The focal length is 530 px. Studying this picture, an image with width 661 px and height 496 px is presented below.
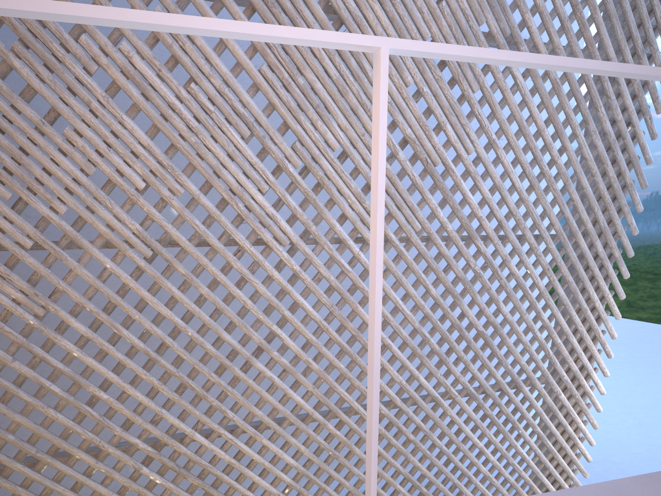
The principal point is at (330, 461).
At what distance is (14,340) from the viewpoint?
5.93 feet

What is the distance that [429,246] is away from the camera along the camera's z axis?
95.6 inches

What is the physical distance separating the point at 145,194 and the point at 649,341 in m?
8.67

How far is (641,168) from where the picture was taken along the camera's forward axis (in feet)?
8.95

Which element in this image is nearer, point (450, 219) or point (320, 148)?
point (320, 148)

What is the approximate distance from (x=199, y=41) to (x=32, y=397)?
4.33ft

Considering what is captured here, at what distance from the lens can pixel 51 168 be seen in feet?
5.53

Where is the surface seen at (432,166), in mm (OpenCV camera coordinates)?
(427, -1238, 2232)

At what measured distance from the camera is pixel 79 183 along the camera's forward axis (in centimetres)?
178

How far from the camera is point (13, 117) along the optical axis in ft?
5.25

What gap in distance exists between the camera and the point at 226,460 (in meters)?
2.31

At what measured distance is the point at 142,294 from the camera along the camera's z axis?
193cm

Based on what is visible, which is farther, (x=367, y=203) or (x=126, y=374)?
(x=126, y=374)

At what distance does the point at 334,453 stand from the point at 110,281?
66.5 inches

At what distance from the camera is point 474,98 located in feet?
7.24

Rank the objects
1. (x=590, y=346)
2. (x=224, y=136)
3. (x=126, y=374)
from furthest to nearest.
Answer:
(x=126, y=374) > (x=590, y=346) > (x=224, y=136)

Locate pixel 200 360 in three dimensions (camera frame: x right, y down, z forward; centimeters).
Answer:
(-53, -42, 217)

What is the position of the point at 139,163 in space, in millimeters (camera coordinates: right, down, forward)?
(-643, -1002, 1784)

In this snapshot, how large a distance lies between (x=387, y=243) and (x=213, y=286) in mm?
803

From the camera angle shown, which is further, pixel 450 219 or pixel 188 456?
pixel 450 219

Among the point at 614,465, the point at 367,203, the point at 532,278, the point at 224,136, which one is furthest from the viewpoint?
the point at 614,465

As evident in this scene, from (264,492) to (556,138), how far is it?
2.17m

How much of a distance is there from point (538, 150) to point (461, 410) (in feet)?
4.10
